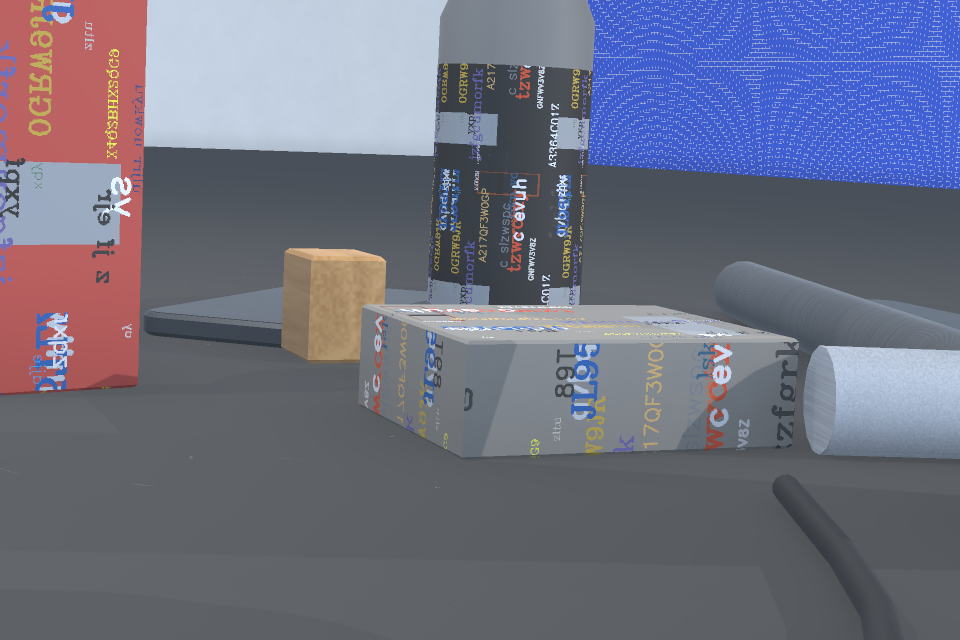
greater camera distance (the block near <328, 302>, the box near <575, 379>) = the block
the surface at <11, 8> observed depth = 42.6 cm
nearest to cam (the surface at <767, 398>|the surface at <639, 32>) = the surface at <767, 398>
